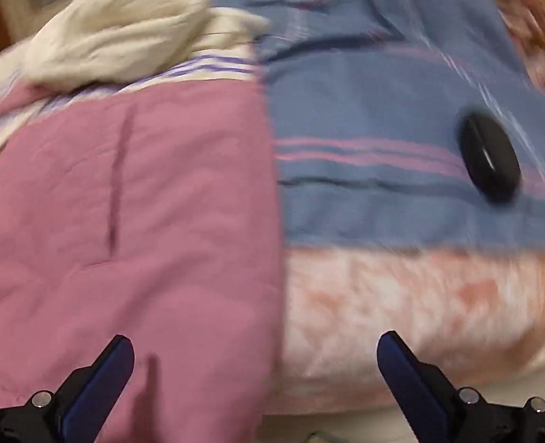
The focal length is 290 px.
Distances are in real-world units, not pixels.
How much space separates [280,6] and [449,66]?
503 millimetres

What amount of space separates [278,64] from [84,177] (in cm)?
22.7

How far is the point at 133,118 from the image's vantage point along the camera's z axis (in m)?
0.169

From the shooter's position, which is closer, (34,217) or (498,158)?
(34,217)

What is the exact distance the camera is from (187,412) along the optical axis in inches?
3.67

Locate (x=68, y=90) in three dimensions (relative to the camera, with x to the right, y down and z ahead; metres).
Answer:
(-0.214, -0.149, 0.231)

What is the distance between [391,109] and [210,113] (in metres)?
0.155

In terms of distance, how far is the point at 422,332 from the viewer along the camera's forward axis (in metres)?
0.139

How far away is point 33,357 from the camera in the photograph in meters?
0.096

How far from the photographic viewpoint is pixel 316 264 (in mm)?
148

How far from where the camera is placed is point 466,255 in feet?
0.502

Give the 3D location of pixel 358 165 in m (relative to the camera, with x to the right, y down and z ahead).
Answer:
(0.054, -0.036, 0.177)

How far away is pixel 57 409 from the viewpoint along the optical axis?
0.158ft

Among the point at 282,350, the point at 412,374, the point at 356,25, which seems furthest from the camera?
the point at 356,25

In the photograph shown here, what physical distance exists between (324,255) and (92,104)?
0.206 metres

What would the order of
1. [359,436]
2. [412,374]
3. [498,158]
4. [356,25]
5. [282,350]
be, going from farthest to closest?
[356,25], [359,436], [498,158], [282,350], [412,374]

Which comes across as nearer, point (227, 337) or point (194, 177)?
point (227, 337)

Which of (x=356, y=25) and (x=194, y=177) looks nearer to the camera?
(x=194, y=177)

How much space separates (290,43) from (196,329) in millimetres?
353

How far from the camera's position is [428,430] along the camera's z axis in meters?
0.057

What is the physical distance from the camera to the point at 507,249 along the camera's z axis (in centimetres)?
15.2

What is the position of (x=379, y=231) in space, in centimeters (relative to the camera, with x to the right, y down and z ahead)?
(6.1, 0.4, 15.7)

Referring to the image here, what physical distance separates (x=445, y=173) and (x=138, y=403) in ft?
0.731
